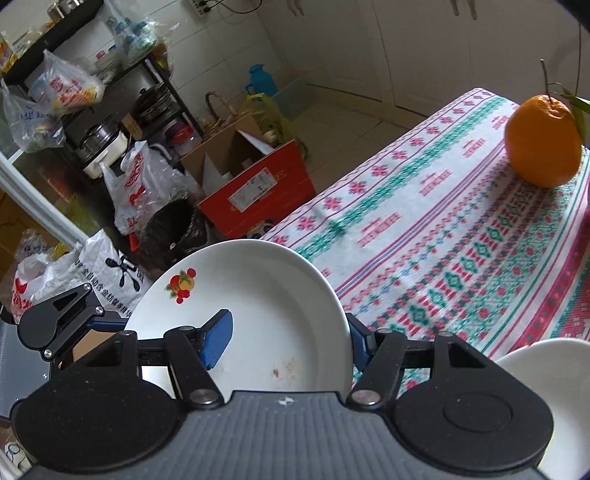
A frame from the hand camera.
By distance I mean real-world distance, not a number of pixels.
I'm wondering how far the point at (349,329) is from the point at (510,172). 21.6 cm
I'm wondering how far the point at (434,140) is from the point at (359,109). 121.5 cm
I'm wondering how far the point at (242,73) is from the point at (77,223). 121.4 cm
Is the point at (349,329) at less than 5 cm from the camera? no
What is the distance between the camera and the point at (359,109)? 124.2 cm
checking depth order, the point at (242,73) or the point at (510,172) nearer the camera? the point at (510,172)
